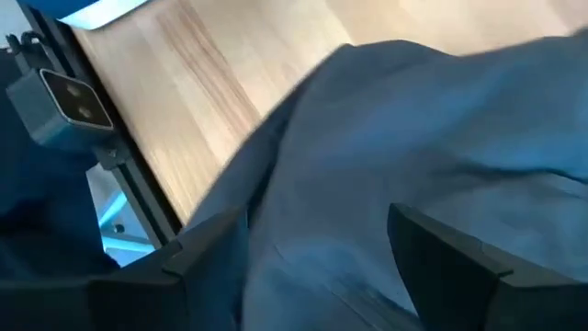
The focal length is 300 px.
[request] Within 4 cm, is the end effector aimed at the dark grey garment at (421, 128)? Write 1 for yes and 0 for no.
[reply] 0
[request] What is the forward (approach-axis) distance from the jaw tips to the dark grey garment at (421, 128)?
[reply] ~10.4 cm
